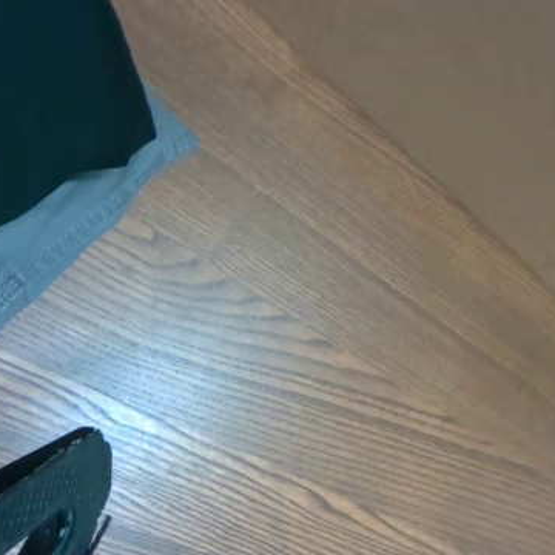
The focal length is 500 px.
What distance along the pointing axis separates the jaws from the black garment at [0, 99]?
(a) 0.156 m (b) 0.221 m
(a) 0.156 m
How far does the black garment at [0, 99] sit to either side of the jaws?
(a) left 0.151 m (b) right 0.151 m
(a) left 0.151 m
In the eye-in-hand camera, how far vertically is the black garment at [0, 99] from the gripper's approach line?
(a) down 0.048 m (b) up 0.048 m
(b) up 0.048 m
